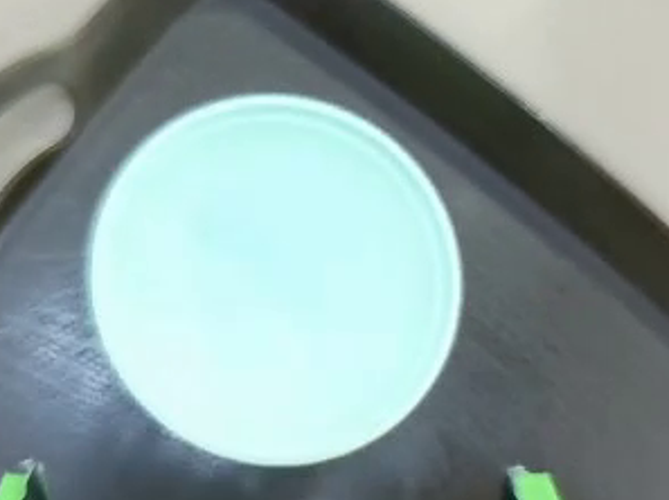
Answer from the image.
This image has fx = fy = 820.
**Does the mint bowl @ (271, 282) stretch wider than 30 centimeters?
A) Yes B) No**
B) No

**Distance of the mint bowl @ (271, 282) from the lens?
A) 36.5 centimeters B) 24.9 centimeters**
B) 24.9 centimeters

